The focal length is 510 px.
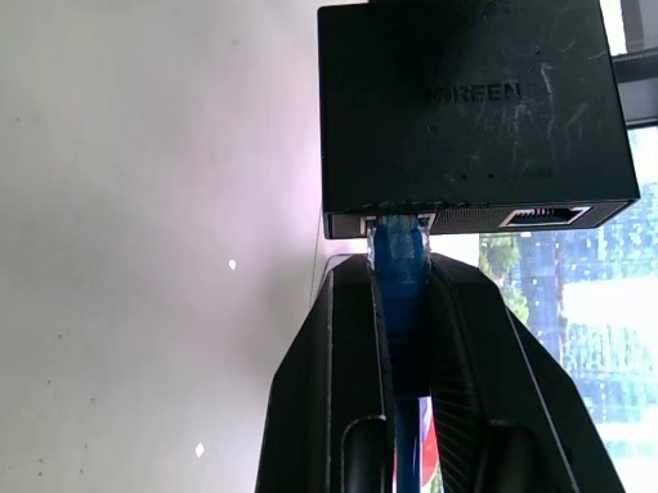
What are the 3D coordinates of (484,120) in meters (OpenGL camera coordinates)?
(0.026, 0.021, -0.087)

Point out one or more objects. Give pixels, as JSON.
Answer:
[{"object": "blue Ethernet cable", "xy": [398, 254]}]

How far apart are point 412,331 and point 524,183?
0.030 metres

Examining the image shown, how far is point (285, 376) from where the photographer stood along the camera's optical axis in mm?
68

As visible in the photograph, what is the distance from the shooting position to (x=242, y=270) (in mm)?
259

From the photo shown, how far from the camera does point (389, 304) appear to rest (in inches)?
3.41

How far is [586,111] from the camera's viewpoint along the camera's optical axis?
8.7 centimetres

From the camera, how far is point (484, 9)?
93mm

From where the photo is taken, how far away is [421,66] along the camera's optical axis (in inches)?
3.55

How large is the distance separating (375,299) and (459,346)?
17mm

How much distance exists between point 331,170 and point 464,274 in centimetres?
2.8

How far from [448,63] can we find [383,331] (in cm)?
5.0

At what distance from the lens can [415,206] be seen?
84 mm

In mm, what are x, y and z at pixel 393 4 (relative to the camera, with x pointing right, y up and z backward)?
(12, 46, -96)

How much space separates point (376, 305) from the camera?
0.078 meters
